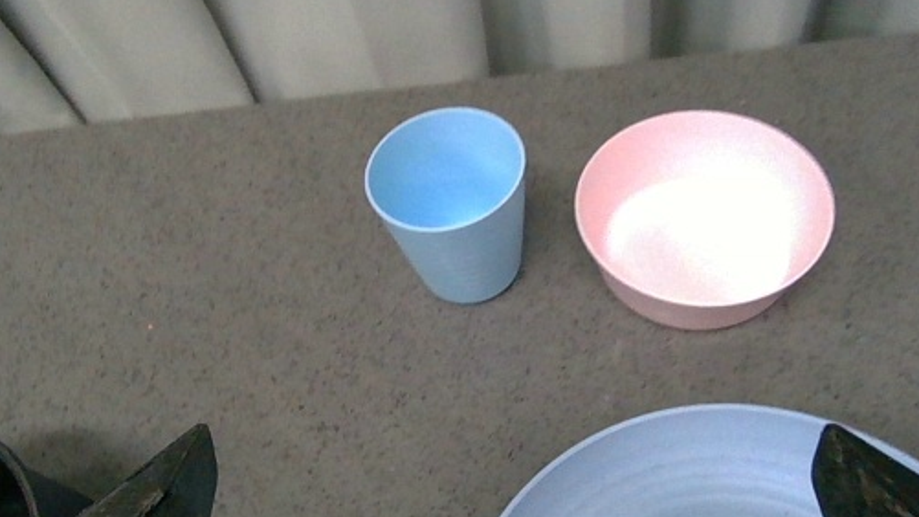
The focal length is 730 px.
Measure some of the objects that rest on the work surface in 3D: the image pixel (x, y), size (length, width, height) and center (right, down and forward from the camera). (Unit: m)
- light blue cup: [448, 184]; [0.077, 0.075, 0.085]; [0.000, -0.019, 0.378] m
- pink bowl: [696, 219]; [0.121, 0.114, 0.047]; [0.122, -0.014, 0.373] m

